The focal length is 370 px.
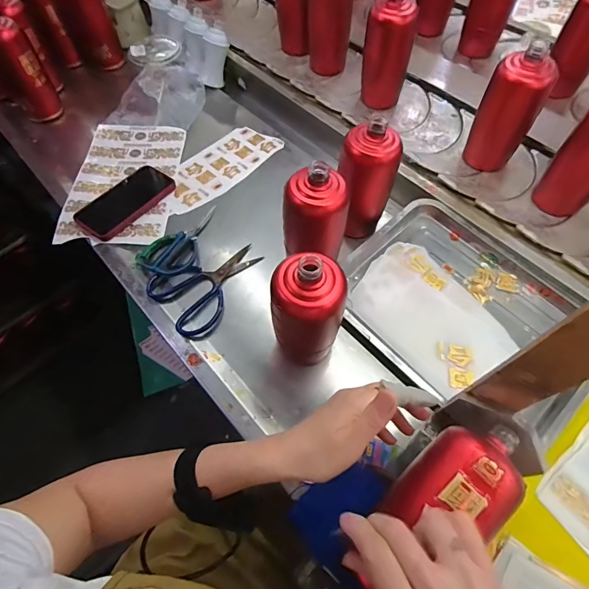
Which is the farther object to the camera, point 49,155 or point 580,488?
point 49,155

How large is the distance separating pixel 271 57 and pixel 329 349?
0.708 m

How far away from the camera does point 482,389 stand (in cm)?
37.1

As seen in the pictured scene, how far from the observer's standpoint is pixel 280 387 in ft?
1.635

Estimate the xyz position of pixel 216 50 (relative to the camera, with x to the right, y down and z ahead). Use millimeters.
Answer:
(-170, -528, 800)

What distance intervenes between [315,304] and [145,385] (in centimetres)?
52.6

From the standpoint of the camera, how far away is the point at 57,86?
823 millimetres

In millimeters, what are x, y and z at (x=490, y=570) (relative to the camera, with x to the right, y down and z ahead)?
(128, 180, 242)

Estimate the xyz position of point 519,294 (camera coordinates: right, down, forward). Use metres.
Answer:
(0.330, 0.000, 0.542)

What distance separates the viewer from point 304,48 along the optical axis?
83.6cm

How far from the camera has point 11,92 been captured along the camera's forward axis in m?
0.763

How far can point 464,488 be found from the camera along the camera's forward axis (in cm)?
31.2

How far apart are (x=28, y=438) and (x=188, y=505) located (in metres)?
1.179

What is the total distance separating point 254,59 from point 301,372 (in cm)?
73.6

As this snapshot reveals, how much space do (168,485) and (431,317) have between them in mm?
394

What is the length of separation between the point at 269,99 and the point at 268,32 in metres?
0.234

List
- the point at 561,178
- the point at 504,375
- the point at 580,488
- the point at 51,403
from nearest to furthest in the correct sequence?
the point at 504,375 < the point at 580,488 < the point at 561,178 < the point at 51,403

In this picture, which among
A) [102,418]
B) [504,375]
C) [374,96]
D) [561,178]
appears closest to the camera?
[504,375]

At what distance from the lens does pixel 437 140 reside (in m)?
0.690

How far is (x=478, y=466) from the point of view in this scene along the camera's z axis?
0.317 m

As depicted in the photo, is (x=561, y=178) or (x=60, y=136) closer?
(x=561, y=178)

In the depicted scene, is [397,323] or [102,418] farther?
[102,418]

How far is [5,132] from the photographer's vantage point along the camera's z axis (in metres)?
0.781
